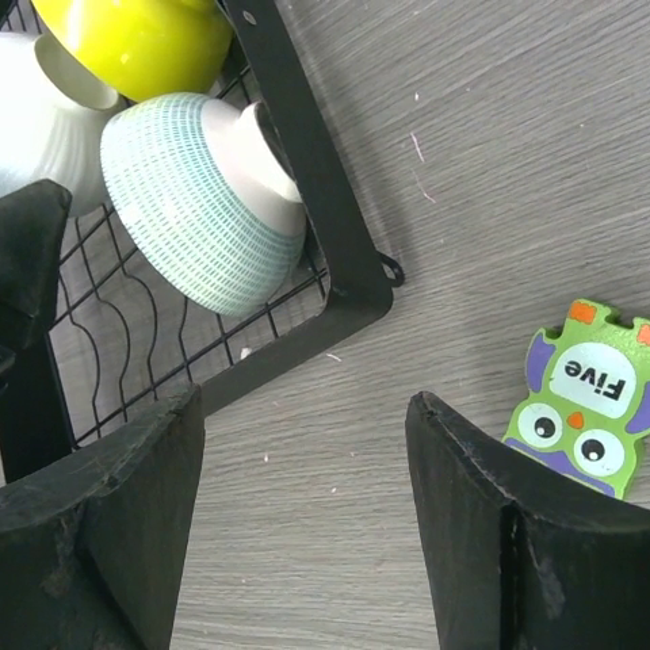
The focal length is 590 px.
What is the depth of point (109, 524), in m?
0.080
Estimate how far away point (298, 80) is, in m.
0.300
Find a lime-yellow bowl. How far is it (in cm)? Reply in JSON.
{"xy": [148, 44], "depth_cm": 28.3}
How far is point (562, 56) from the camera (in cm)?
24.2
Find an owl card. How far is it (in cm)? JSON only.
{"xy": [603, 398], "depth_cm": 21.6}
